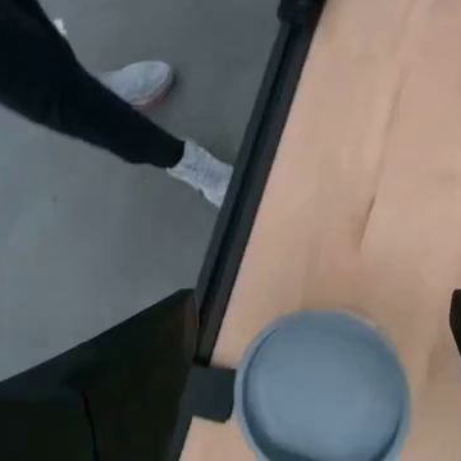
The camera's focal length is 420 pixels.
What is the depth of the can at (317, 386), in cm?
14.1
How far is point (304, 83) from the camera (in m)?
0.213
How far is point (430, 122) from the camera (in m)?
0.200
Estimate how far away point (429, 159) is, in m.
0.198
